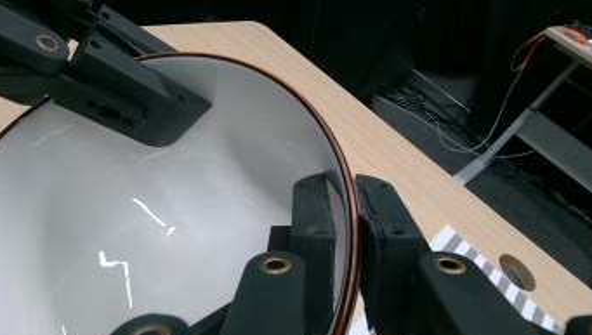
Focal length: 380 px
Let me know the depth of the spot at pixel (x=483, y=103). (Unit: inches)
82.4 in
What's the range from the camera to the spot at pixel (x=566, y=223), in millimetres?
1966 mm
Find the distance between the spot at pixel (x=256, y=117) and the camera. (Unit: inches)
4.2 in
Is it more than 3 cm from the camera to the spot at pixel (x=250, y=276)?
yes
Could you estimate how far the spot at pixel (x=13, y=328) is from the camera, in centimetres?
9.6 cm
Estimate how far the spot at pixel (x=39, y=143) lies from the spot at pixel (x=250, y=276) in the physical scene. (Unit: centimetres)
7.6 cm
